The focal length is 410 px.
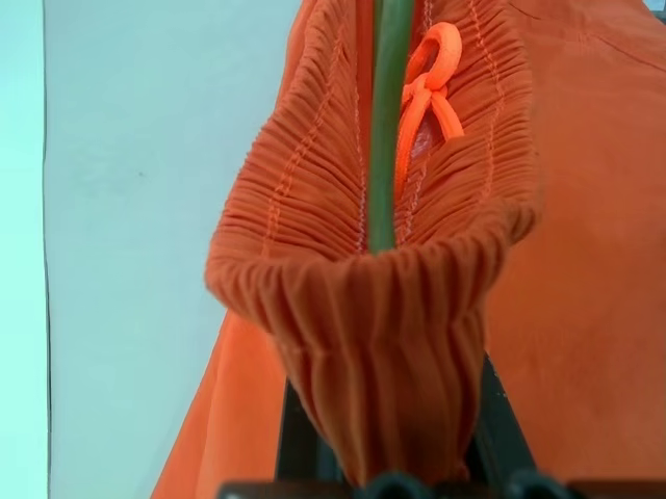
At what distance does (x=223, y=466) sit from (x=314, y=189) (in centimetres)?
11.5

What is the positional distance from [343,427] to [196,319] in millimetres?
190

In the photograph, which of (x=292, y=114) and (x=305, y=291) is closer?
(x=305, y=291)

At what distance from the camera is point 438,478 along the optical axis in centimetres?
6.7

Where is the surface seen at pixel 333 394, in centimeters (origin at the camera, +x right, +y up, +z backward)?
(0.0, -2.4, -6.7)

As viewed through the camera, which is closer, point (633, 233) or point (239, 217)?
point (239, 217)

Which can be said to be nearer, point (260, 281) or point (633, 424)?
point (260, 281)

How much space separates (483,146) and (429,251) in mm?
36

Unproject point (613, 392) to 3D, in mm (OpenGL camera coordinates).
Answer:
(103, -54, -149)

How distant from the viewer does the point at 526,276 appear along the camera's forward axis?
6.57 inches

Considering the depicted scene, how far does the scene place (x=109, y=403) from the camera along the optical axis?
0.229 m

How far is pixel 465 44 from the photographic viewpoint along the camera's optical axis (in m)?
0.102

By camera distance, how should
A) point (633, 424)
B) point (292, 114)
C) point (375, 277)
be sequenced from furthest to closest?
point (633, 424) → point (292, 114) → point (375, 277)

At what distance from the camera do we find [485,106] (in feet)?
0.304

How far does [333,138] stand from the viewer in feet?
0.292

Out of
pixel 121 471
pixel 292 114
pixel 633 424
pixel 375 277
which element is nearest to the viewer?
pixel 375 277

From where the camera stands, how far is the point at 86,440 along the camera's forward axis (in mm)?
223

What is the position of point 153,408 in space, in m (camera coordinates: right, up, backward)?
(-0.099, -0.090, -0.224)

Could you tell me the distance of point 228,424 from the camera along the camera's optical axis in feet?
0.499

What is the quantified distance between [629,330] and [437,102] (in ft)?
0.401

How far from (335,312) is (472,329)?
25 millimetres

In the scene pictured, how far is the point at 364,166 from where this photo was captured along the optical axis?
3.66 inches

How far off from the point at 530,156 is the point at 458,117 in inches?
0.87
